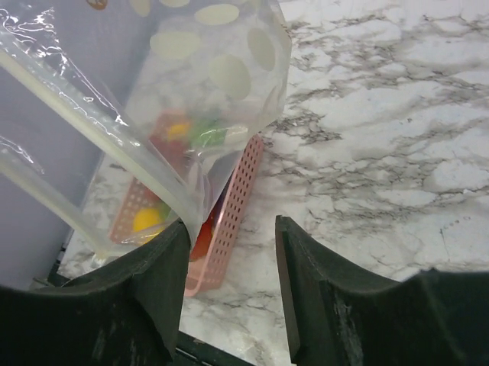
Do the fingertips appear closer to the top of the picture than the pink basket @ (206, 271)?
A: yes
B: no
A
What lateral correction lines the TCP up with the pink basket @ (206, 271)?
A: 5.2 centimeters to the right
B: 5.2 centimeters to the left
B
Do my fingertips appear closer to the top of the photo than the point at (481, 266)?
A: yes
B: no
A
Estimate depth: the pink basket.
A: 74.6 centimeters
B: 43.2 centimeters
B
